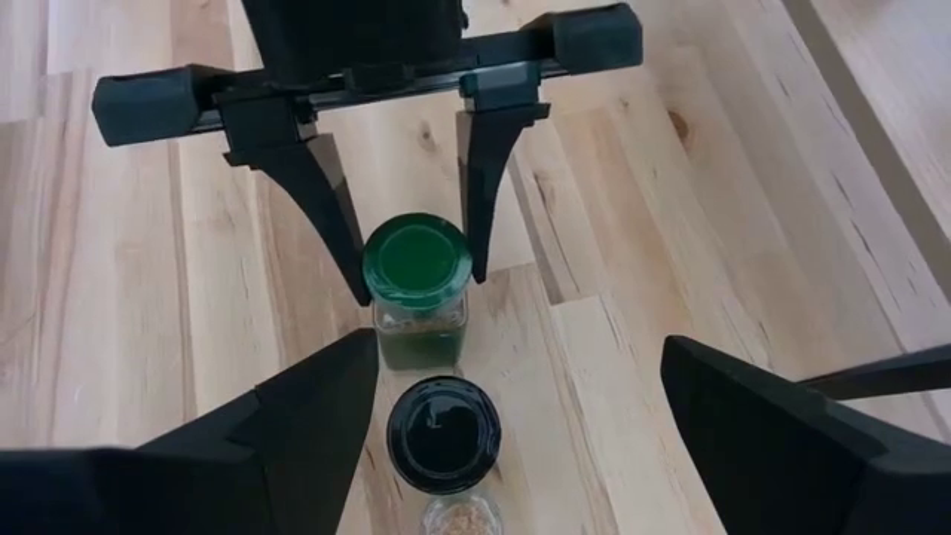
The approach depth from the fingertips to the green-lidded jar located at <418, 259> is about 3.5 in.
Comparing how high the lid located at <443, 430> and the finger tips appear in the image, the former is lower.
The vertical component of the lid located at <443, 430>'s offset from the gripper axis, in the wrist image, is 2.6 in down.
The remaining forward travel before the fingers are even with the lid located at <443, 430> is 2.2 in.
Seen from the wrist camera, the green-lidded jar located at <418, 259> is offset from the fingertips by 1.4 in left.
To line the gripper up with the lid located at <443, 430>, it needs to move 0.9 in left.
